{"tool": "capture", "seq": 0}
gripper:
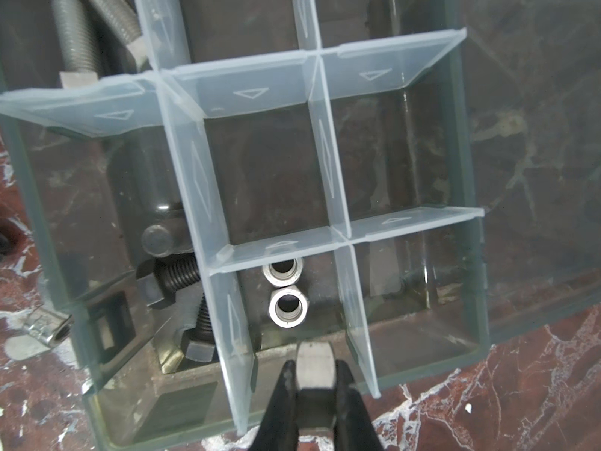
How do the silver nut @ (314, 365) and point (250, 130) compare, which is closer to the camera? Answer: the silver nut @ (314, 365)
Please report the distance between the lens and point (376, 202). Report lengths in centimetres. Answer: 16.5 cm
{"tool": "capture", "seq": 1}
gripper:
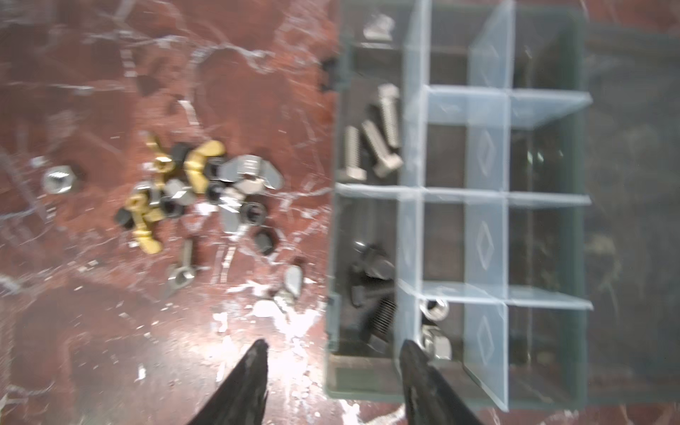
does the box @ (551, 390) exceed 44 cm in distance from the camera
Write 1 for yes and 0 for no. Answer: 0
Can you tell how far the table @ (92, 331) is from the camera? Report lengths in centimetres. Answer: 22.6 cm
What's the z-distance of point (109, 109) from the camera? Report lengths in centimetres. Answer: 23.8 cm
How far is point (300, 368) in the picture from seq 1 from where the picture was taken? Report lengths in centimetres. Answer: 22.5 cm
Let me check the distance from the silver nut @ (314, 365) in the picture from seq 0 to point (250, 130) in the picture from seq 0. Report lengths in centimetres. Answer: 12.6 cm
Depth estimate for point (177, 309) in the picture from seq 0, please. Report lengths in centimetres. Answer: 16.4 cm
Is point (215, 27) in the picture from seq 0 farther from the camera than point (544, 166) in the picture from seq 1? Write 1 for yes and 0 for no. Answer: 0
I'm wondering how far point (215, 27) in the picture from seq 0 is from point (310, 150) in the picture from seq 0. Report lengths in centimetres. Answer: 8.4 cm
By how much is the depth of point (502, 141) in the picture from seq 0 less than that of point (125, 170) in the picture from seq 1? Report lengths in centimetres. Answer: 6.6 cm
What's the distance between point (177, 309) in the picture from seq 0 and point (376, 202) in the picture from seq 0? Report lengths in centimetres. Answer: 14.2 cm
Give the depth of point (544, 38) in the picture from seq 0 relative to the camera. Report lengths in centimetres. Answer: 16.3 cm
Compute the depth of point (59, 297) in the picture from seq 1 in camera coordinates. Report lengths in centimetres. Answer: 22.8 cm
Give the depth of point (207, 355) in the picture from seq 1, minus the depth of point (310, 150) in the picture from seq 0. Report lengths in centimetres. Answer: 6.6 cm
